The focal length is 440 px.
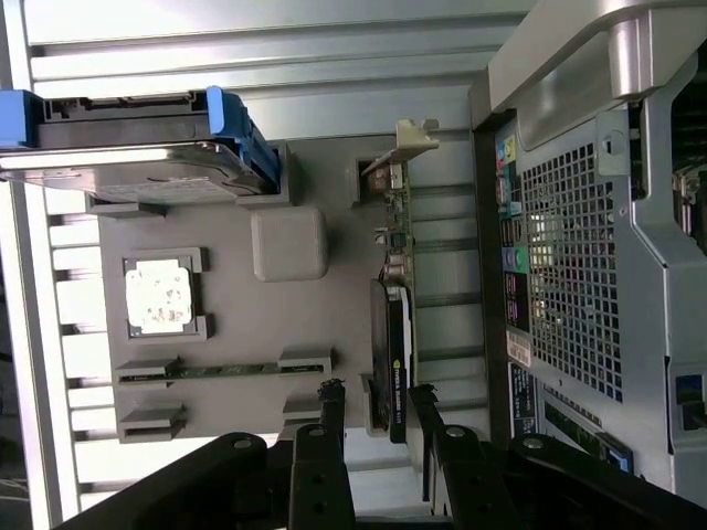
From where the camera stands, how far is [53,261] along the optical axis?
1.032ft

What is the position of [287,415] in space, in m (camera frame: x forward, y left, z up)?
(0.297, 0.044, -0.099)

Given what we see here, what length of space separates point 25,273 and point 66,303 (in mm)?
36

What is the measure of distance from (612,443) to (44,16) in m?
0.44

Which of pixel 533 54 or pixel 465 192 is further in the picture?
pixel 465 192

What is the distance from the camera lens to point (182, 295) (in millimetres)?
296

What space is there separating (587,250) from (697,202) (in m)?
0.17

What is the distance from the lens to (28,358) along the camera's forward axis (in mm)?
317

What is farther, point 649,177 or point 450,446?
point 649,177

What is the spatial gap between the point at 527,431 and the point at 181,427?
0.24 meters

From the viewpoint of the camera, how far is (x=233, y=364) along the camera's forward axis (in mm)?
313

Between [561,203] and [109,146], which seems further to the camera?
[561,203]

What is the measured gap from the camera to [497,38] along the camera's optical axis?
0.31m

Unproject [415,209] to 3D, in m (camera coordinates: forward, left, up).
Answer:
(0.315, -0.046, 0.044)

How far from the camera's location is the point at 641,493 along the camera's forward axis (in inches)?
3.13

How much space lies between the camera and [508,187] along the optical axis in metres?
0.28

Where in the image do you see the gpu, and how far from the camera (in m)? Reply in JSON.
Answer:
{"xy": [396, 353], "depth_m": 0.237}

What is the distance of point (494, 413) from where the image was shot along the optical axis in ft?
1.00
